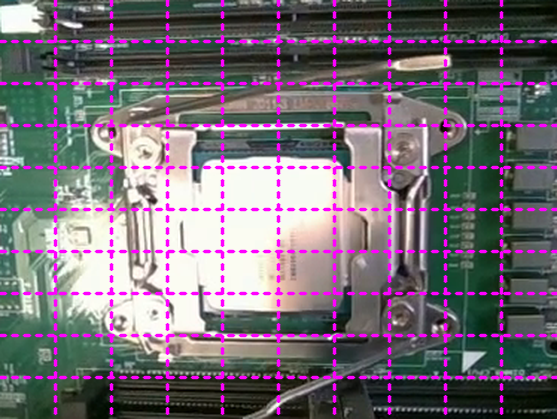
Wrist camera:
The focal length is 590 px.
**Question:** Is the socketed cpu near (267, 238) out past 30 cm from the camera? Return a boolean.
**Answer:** False

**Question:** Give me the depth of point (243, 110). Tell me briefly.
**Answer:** Point (243, 110) sits about 16.0 cm away.

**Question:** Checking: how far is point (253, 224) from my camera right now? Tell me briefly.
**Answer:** The camera is 15.9 cm from point (253, 224).

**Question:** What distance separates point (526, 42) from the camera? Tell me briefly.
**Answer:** The camera is 14.8 cm from point (526, 42).

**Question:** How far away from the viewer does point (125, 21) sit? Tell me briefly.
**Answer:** Somewhere near 15.8 cm.

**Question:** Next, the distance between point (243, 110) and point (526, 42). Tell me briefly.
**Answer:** Roughly 7.6 cm in a straight line.

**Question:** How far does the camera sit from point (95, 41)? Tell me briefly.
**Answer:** Point (95, 41) sits about 16.0 cm away.

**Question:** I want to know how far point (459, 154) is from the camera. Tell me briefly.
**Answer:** 15.8 cm or so.

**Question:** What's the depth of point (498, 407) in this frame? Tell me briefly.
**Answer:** About 16.7 cm from the camera.

